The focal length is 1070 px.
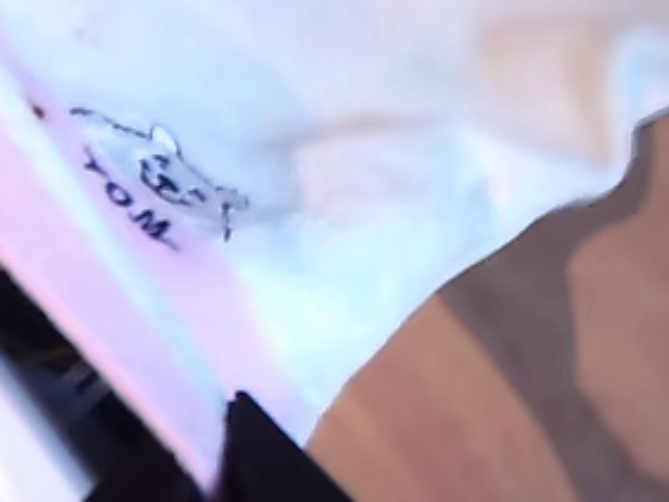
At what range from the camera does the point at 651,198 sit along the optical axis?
316mm

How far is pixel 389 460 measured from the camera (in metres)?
0.313

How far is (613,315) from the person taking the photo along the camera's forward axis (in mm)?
312

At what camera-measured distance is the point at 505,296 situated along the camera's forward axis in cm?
31.6

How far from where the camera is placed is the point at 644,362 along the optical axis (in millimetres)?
310

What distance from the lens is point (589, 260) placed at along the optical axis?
315mm

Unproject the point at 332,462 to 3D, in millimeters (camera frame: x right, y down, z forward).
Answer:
(-1, 61, 315)

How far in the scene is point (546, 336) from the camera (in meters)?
0.313

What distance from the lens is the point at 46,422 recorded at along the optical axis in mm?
319

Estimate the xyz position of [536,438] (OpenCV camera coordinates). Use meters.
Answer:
(0.055, 0.052, 0.310)

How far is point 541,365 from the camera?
31.2 cm

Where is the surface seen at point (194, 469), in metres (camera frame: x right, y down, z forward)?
(-0.014, 0.022, 0.109)
